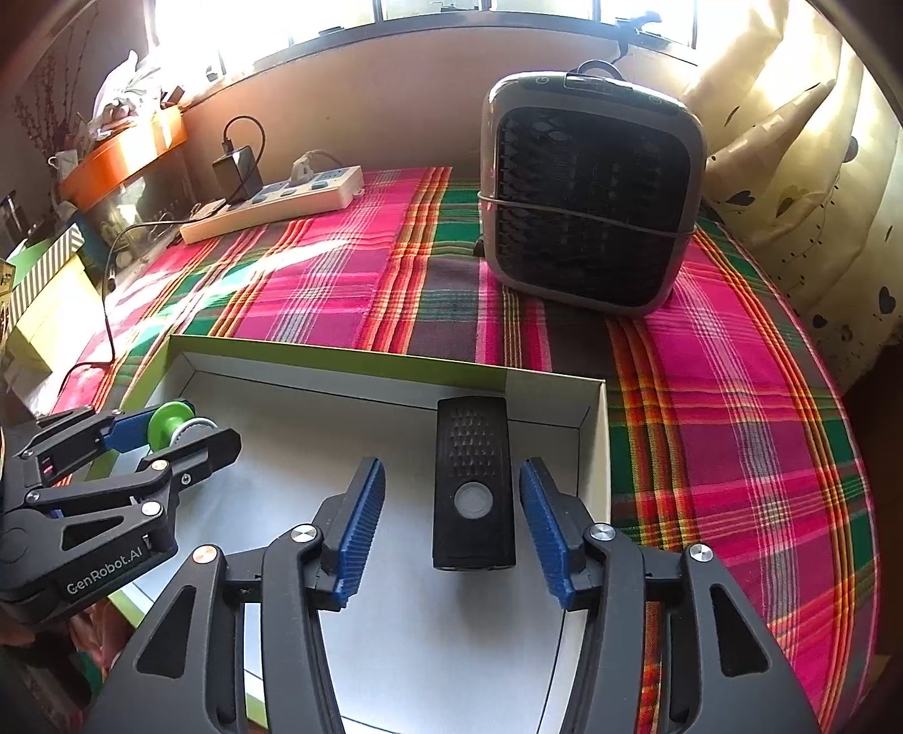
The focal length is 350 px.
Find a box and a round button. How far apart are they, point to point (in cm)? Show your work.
Box: at (428, 651), depth ≈ 9.7 cm
Round button: at (472, 498), depth ≈ 11.2 cm
Offset across the image ≈ 6.0 cm
Depth offset = 11.2 - 9.7 = 1.5 cm
Total distance = √(offset across the image² + depth offset²) = √(6.0² + 1.5²) = 6.2 cm
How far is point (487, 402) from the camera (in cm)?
13.4
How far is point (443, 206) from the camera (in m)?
0.300
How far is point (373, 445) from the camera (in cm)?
15.0
